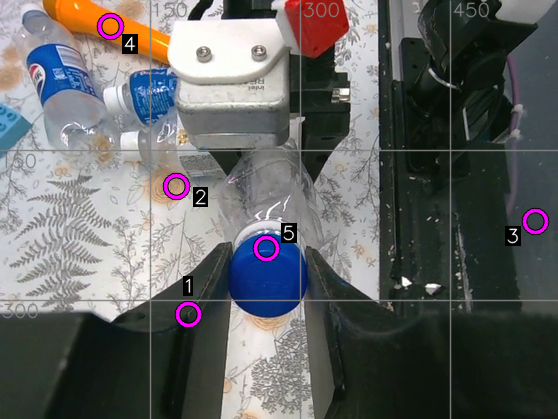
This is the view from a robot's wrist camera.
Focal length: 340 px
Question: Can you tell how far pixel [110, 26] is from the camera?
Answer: 41.8 centimeters

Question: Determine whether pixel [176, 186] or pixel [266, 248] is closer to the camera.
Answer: pixel [266, 248]

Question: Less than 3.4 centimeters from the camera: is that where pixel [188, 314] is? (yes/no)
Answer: no

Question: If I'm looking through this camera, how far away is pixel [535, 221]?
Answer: 36.9 centimeters

